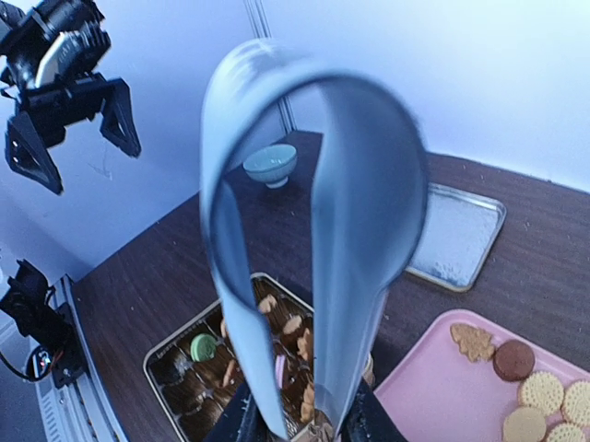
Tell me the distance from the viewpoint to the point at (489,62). 429mm
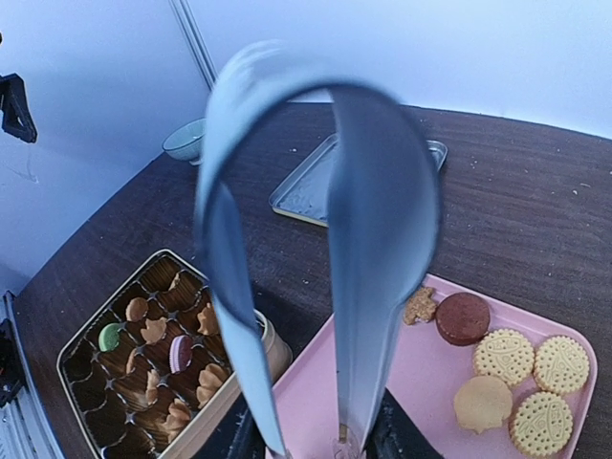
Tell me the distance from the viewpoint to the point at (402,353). 234mm
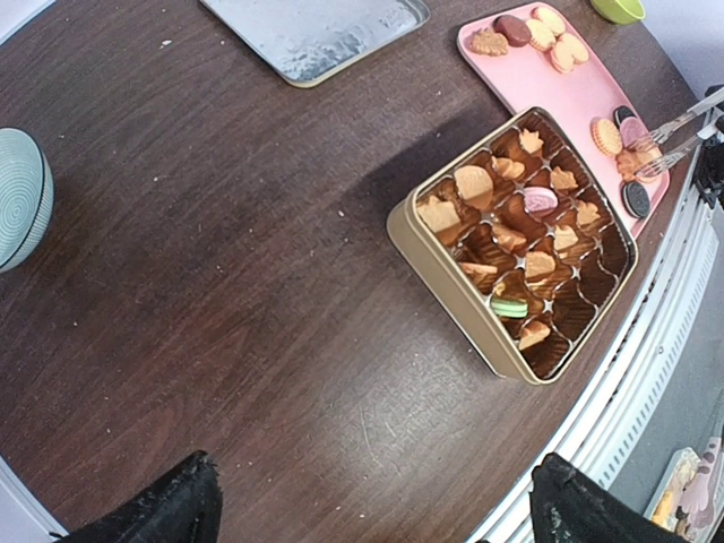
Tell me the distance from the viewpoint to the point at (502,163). 288mm
